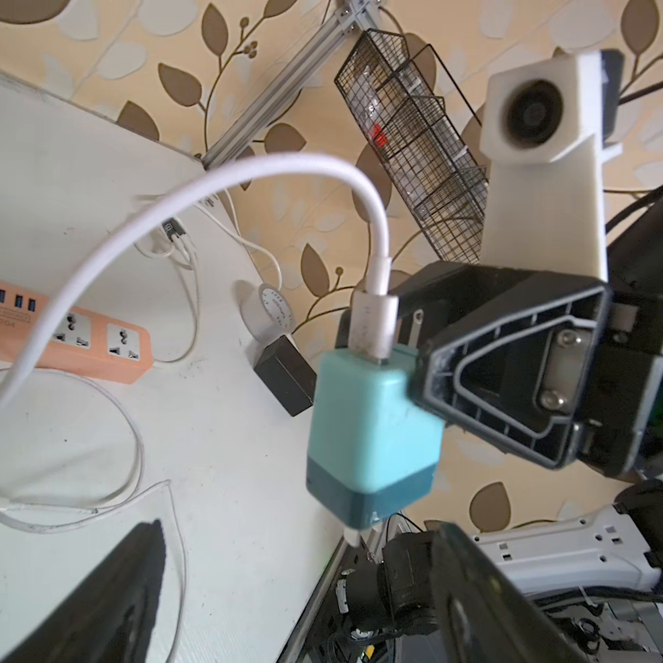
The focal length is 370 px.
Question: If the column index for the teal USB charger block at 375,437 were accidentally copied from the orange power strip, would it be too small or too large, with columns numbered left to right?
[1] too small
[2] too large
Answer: [1]

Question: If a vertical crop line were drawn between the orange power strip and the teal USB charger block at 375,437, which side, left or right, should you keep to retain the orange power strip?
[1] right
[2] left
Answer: [2]

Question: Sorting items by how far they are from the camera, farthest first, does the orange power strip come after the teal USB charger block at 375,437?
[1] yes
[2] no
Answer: [2]

